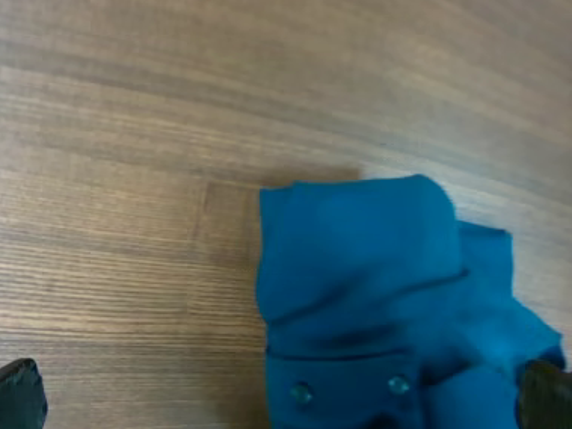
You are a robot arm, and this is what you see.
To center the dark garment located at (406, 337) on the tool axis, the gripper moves 70 mm to the right and 115 mm down.
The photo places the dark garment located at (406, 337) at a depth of 279 mm.
